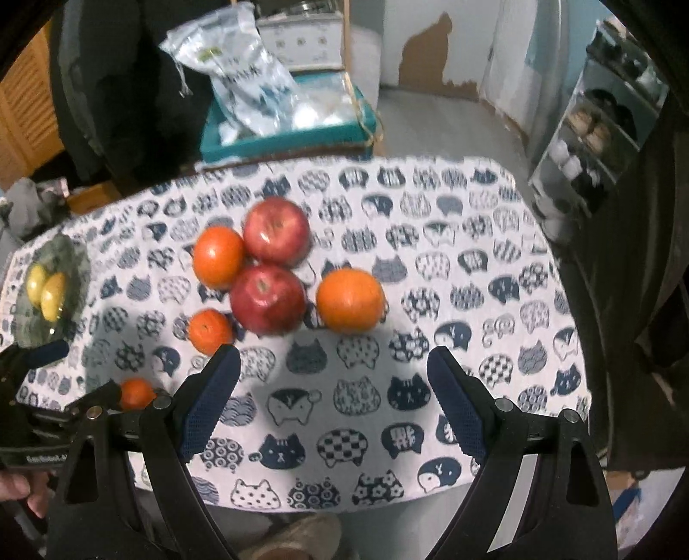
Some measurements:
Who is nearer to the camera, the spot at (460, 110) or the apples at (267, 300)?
apples at (267, 300)
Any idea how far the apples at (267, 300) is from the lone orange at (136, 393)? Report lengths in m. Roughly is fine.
0.16
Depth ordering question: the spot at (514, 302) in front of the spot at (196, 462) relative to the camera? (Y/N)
N.
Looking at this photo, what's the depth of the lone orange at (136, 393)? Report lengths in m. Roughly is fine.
0.18
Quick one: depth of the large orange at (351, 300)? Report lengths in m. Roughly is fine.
0.22
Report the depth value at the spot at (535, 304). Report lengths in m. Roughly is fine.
0.24
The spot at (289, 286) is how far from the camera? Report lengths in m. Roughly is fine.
0.23
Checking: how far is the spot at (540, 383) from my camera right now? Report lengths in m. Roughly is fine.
0.20
